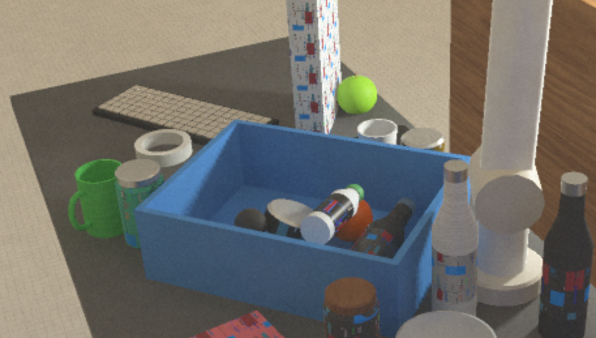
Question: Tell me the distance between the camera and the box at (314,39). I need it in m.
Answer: The camera is separated from the box at (314,39) by 1.76 metres.

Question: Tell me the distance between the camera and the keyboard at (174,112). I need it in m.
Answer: The camera is separated from the keyboard at (174,112) by 1.97 metres.

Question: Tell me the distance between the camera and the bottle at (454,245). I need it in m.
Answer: The camera is separated from the bottle at (454,245) by 1.31 metres.

